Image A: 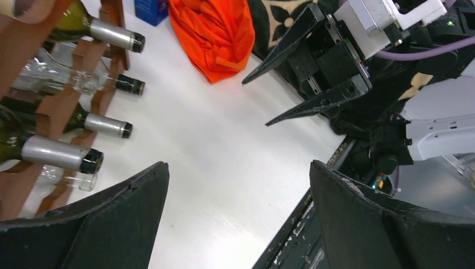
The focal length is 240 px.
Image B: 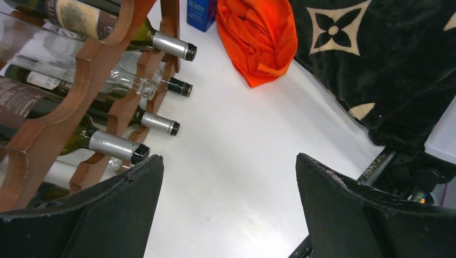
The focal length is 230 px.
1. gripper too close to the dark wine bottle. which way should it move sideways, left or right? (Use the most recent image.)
right
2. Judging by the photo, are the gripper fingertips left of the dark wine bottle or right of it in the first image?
right
